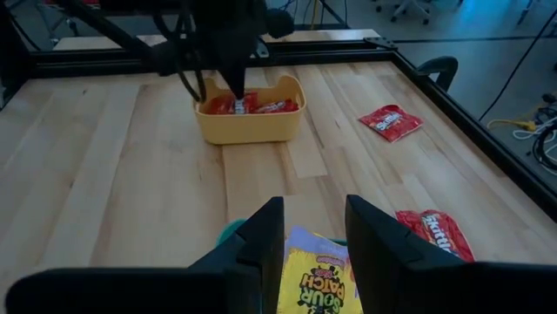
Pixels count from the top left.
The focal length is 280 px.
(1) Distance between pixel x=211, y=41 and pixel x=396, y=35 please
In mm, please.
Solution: About 3143 millimetres apart.
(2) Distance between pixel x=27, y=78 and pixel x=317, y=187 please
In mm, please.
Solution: About 544 millimetres apart.
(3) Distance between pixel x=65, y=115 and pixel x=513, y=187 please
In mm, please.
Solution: About 659 millimetres apart.
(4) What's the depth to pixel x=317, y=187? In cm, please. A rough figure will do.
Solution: It's roughly 36 centimetres from the lens.
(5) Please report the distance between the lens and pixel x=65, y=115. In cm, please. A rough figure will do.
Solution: Maybe 44 centimetres.
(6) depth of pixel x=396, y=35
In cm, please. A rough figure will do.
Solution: Maybe 294 centimetres.
